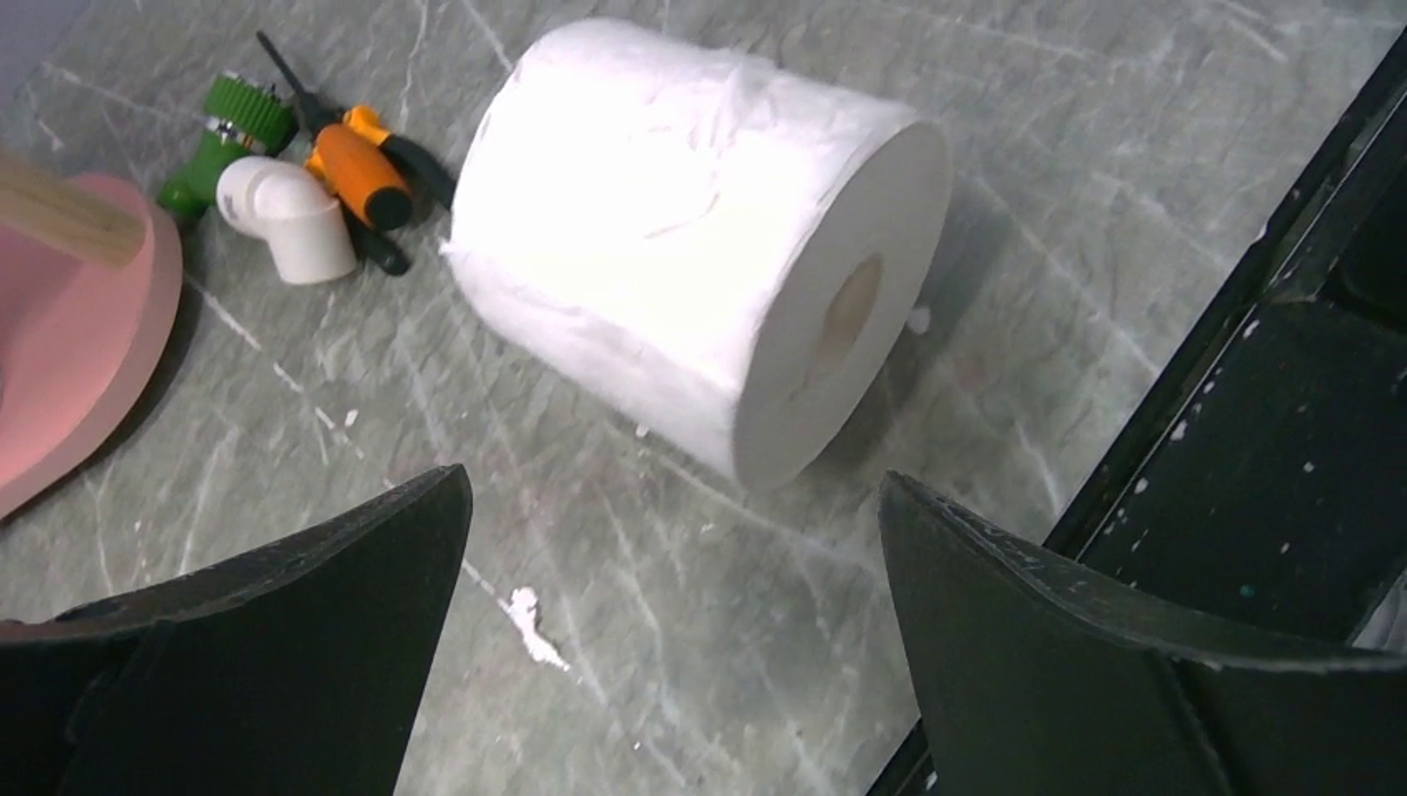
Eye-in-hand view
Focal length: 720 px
> In a NumPy image array indexed as img[row, col] with row 0 at the top, is the row index of the plain white roll seen at (701, 199) smaller than that of the small paper scrap seen at (520, 609)?
Yes.
> If pixels are streamed from the bottom row upward, does the plain white roll seen at (701, 199) arrive before the small paper scrap seen at (520, 609)?
No.
> If the plain white roll seen at (701, 199) is ranked as less distant from the camera than the small paper scrap seen at (520, 609), is that ranking wrong or correct?
Correct.
